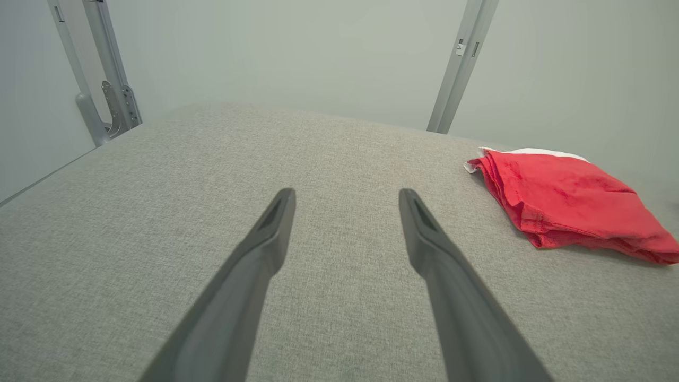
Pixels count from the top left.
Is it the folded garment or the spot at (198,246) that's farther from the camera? the folded garment
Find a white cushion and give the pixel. not in frame
